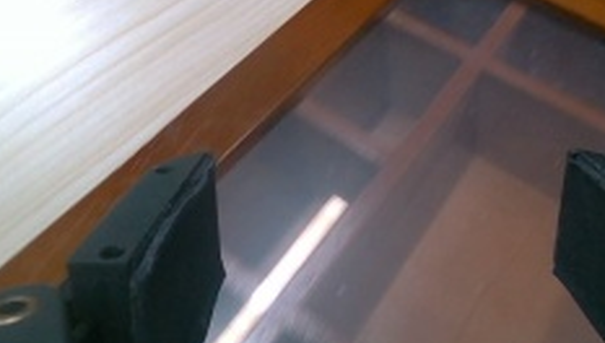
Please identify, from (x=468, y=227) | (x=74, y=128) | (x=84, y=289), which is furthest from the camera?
(x=74, y=128)

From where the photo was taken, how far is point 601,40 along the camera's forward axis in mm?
284

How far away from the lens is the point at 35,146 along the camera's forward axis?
25.1cm

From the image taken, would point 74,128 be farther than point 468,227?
Yes

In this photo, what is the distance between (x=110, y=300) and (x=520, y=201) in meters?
0.203

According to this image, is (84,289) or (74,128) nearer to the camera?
(84,289)

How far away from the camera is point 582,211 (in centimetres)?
9.3

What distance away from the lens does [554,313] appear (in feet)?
0.693

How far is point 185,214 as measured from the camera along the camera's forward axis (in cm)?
8.6

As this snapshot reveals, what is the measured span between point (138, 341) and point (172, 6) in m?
0.264

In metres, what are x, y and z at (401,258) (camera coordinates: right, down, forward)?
(0.039, 0.034, 0.220)

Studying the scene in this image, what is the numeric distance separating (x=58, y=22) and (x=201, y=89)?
87 millimetres

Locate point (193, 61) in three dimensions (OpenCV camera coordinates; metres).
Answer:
(-0.054, -0.055, 0.284)

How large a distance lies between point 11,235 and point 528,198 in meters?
0.211

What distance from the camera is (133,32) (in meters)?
0.293

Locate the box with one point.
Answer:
[590, 107]

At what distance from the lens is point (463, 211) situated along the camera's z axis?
0.764ft

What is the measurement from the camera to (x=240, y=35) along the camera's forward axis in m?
0.297
